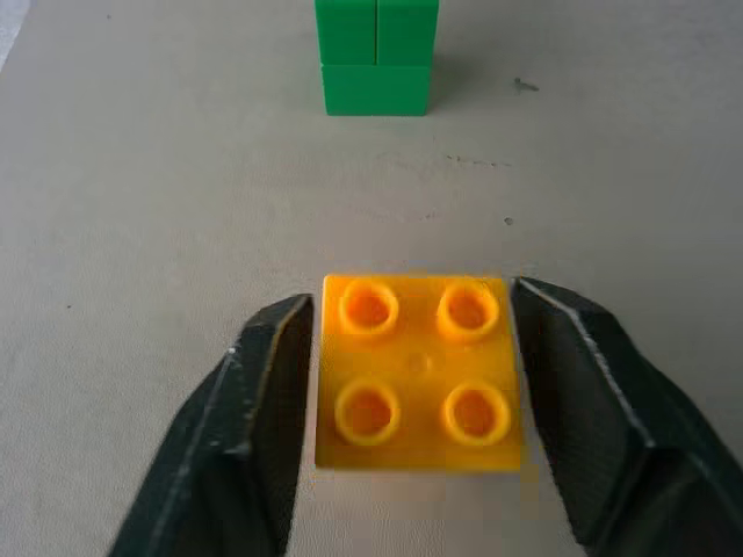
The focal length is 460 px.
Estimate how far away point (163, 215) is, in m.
0.125
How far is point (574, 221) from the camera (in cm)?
12.2
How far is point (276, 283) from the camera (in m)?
0.115
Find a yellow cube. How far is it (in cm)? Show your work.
Location: (419, 395)
Edges: (320, 371), (515, 374)
Apparent span = sqrt((515 - 320)^2 + (374 - 371)^2) = 195 px
Physical span: about 3.4 cm
Depth = focal length * physical span / apparent span = 460 * 3.4 / 195 = 8.0 cm
